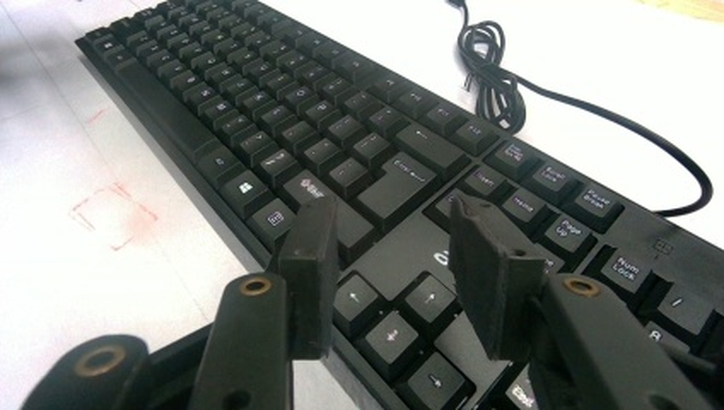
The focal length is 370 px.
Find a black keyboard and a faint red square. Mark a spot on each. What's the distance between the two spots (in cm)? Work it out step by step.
Black keyboard: at (287, 123), depth ≈ 19.2 cm
Faint red square: at (110, 214), depth ≈ 18.6 cm
Difference in the image plane ≈ 10.0 cm
Depth difference = 19.2 − 18.6 = 0.6 cm
Straight-line distance = √(difference in the image plane² + depth difference²) = √(10.0² + 0.6²) = 10.0 cm
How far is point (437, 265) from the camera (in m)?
0.140
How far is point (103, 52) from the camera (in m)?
0.253
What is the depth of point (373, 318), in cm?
13.1
